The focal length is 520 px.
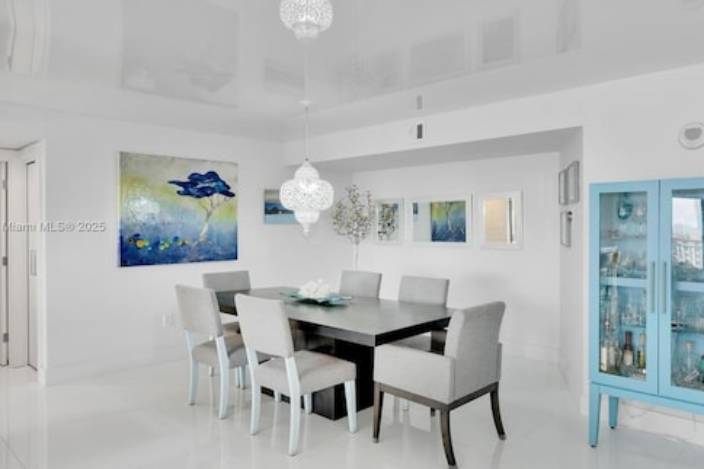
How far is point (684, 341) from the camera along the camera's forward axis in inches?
118

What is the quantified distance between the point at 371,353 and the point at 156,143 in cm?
312

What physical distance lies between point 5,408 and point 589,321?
4.31m

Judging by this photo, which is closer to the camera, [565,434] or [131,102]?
[565,434]

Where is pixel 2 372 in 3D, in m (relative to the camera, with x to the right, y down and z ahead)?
(-3.34, 1.32, 5.23)

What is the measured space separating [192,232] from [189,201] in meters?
0.32

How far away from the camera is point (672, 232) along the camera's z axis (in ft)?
9.61

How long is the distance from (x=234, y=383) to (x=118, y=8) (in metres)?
3.18

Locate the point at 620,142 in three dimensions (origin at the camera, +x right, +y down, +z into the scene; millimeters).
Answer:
(1844, -635, 3459)

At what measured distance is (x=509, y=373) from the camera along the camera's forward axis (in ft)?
15.6

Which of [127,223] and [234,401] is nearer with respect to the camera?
[234,401]

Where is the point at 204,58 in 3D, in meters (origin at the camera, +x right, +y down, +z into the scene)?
(-0.92, -1.11, 3.33)

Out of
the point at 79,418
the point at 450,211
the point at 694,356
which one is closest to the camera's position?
the point at 694,356

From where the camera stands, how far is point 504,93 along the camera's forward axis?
395cm

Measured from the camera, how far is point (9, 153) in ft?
17.3

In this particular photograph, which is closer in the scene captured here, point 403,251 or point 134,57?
point 134,57

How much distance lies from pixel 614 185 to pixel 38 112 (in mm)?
4640

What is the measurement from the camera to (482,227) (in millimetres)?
5709

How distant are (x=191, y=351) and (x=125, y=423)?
644mm

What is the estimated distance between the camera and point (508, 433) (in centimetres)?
341

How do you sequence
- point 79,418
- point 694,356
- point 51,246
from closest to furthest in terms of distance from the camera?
point 694,356 → point 79,418 → point 51,246

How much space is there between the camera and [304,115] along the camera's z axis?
4912 millimetres

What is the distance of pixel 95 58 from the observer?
339 cm
